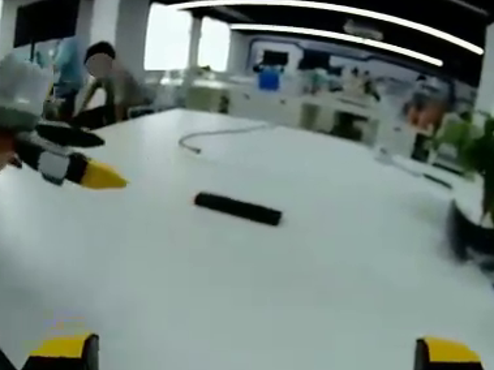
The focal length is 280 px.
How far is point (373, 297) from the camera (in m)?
0.310
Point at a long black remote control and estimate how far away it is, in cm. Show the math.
Location: (265, 215)
Edges: (196, 197), (281, 219)
Size in pixels = √((281 − 196)² + (219 − 197)²) = 88 px
Actual size ≈ 14.9 cm
Distance = focal length × actual size ÷ size in pixels = 280 × 14.9 ÷ 88 = 47.4 cm
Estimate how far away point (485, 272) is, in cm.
36.1
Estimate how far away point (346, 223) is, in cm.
46.9
